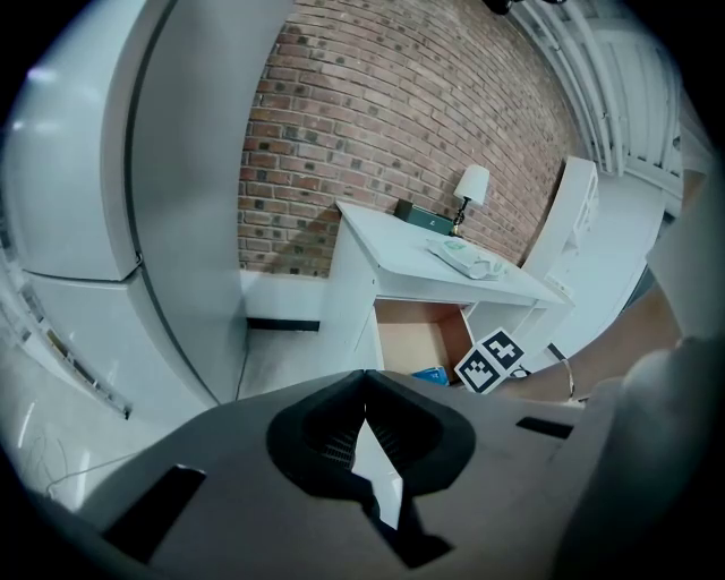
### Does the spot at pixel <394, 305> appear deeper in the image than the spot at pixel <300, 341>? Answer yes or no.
no

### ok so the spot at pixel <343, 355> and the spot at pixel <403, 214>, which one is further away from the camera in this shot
spot at pixel <403, 214>

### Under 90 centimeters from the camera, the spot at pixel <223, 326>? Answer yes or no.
yes

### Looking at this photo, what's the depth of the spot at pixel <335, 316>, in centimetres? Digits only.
61.9

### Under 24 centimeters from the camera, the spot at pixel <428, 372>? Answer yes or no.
no

